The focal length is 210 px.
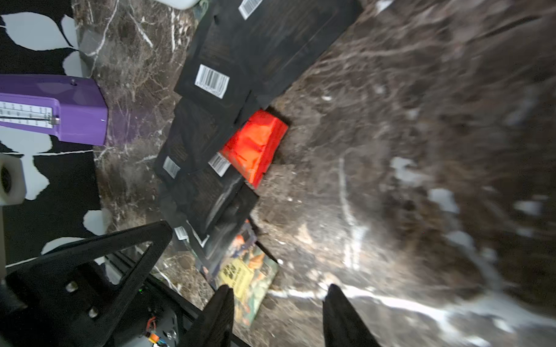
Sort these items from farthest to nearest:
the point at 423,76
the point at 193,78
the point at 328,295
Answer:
1. the point at 193,78
2. the point at 423,76
3. the point at 328,295

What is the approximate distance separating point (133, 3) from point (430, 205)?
0.401m

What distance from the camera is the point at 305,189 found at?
0.152 meters

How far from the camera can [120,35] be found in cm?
31.7

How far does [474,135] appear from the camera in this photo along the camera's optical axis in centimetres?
9.5

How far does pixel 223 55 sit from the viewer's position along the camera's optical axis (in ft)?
0.519

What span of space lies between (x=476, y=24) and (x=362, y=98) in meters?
0.052

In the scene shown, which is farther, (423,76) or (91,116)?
(91,116)

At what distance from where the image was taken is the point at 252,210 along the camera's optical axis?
187 mm

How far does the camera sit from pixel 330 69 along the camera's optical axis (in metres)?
0.131

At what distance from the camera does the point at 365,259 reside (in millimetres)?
131

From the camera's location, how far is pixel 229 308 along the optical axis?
84mm

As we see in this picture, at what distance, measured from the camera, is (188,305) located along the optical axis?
0.281 meters

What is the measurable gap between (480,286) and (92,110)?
1.772 ft

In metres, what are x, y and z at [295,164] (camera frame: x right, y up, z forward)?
(0.013, 0.006, 0.154)

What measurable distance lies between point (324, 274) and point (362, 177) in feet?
0.240

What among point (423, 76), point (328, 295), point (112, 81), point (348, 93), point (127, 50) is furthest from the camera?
point (112, 81)

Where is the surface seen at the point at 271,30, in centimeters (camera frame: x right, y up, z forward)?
(-0.4, 8.9, 13.7)

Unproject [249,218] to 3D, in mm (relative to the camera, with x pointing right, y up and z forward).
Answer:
(-27, -39, 191)

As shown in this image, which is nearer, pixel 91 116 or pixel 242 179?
pixel 242 179

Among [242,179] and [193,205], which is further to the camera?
[193,205]

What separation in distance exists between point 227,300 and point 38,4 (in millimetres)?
725

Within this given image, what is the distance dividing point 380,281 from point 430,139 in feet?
0.271
